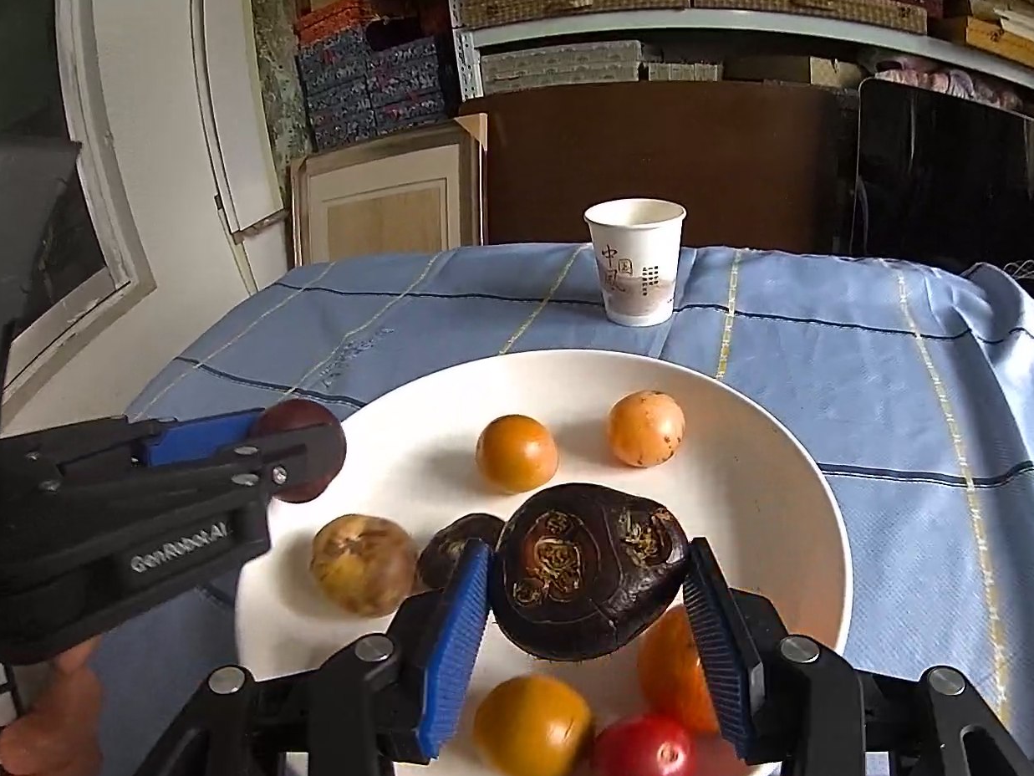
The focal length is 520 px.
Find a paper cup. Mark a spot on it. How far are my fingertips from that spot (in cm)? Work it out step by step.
Where the fingertips would meet: at (594, 563), depth ≈ 12.9 cm
Paper cup: at (634, 234), depth ≈ 33.5 cm
Ahead = object depth - fingertip depth = 33.5 - 12.9 = 20.6 cm
Right of the fingertips ≈ 3.0 cm
Down from the fingertips ≈ -16.4 cm
Total distance = √(ahead² + right² + down²) = √(20.6² + 3.0² + (-16.4)²) = 26.5 cm
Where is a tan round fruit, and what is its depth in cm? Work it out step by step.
Location: (644, 430)
Edge pixels: (607, 428), (685, 428)
Size in pixels = 685 - 607 = 78 px
Real size ≈ 3.8 cm
Distance = focal length × real size / size in pixels = 520 × 3.8 / 78 = 25.3 cm
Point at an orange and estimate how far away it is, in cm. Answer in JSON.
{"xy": [671, 676], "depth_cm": 14.1}
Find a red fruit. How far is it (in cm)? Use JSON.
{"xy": [644, 758], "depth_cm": 12.3}
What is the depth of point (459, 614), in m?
0.091
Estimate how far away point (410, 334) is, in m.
0.411
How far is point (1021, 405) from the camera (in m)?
0.264
